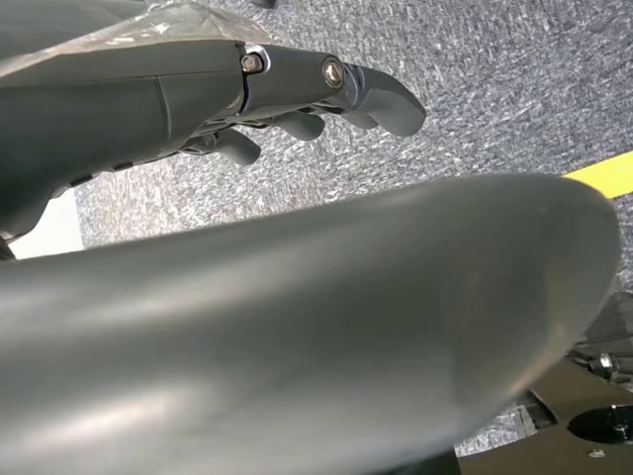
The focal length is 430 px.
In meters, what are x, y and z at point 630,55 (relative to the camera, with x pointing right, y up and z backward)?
(0.380, 0.220, -0.523)

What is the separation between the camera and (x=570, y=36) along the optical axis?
21.97 inches

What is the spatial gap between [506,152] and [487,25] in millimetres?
188

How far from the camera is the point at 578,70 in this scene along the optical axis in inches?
21.81

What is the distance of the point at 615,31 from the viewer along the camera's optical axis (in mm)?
531

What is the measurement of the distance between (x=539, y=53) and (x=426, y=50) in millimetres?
163

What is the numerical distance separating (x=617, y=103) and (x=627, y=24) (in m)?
0.094

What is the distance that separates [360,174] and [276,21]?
370 millimetres

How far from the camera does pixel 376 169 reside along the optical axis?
726mm

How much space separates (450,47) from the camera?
2.125ft

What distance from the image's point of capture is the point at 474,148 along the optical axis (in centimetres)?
63.2

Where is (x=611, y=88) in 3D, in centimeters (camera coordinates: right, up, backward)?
(36.6, 18.5, -53.5)

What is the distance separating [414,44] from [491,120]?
179mm

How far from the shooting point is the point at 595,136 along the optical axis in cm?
54.4

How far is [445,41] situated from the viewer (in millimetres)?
653

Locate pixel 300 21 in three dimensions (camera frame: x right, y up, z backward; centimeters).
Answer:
(-3.2, 41.1, -81.0)

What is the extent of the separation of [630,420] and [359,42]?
680mm

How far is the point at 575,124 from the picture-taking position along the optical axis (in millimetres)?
557
